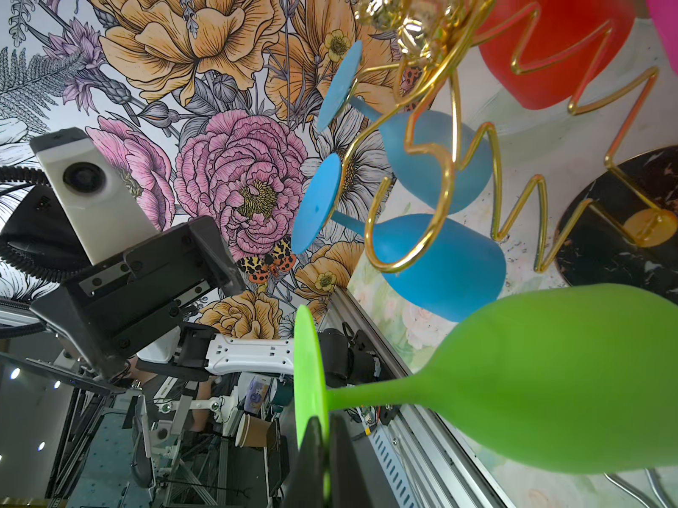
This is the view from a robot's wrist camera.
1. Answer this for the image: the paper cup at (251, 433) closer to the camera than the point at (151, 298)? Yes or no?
no
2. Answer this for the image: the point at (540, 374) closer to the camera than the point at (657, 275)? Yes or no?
yes
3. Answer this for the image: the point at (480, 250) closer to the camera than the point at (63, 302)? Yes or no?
no
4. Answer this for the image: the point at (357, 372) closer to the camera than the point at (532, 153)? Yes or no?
no
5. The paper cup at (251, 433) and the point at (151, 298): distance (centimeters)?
78.1 centimeters
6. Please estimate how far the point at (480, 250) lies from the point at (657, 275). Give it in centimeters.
16.4 centimeters
